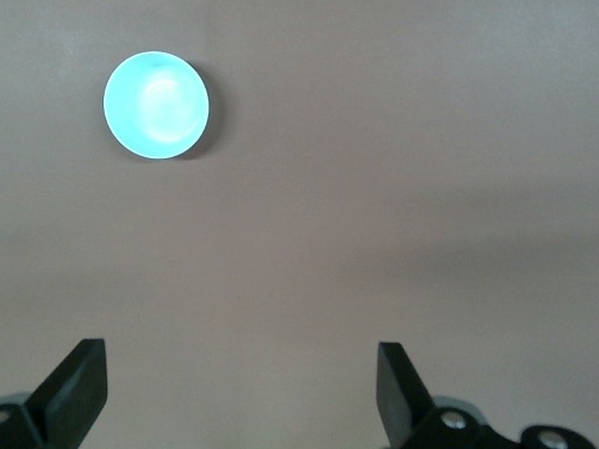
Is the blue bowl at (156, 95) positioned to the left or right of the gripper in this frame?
The blue bowl? left.
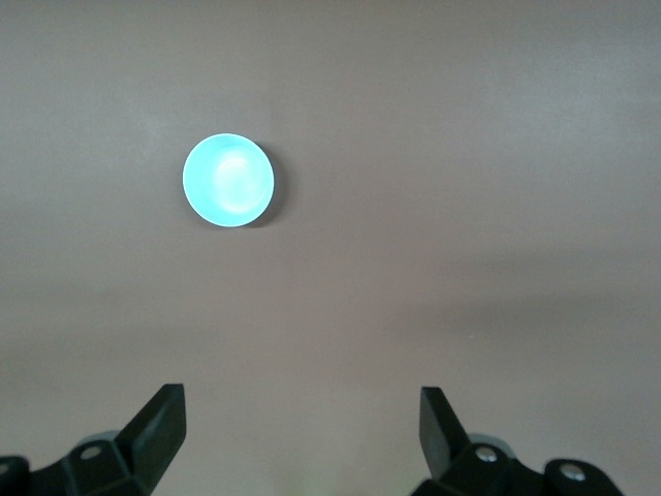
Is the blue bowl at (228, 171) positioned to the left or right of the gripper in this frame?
The blue bowl? left.
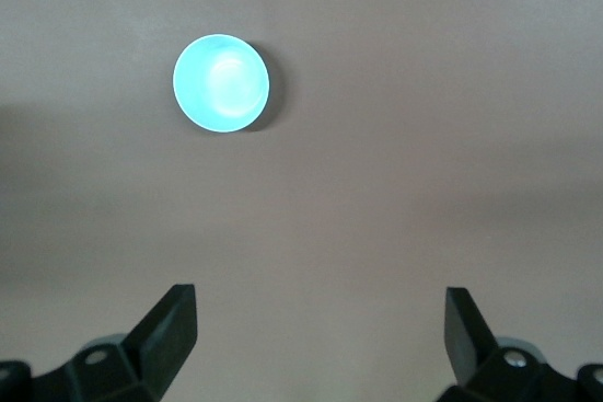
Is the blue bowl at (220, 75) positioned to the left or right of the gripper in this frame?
The blue bowl? left.
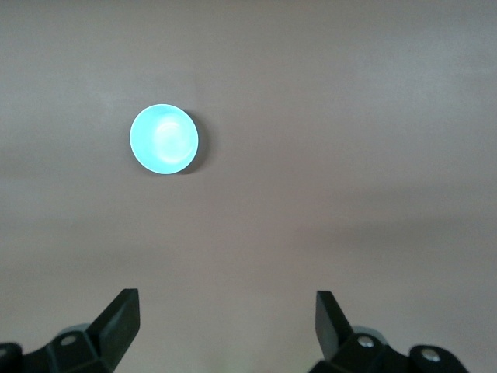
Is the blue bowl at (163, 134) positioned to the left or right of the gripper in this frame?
The blue bowl? left.
